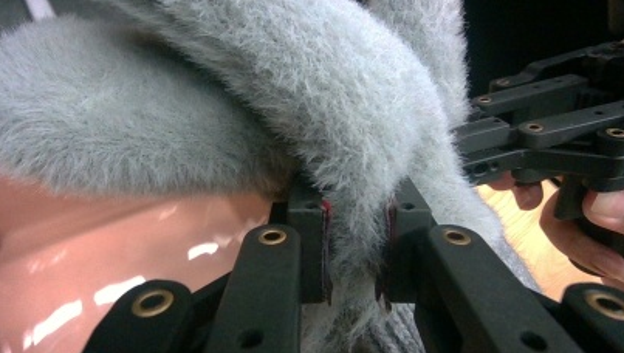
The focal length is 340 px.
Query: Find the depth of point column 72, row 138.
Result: about 8.3 cm
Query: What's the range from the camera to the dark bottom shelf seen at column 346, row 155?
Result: not visible
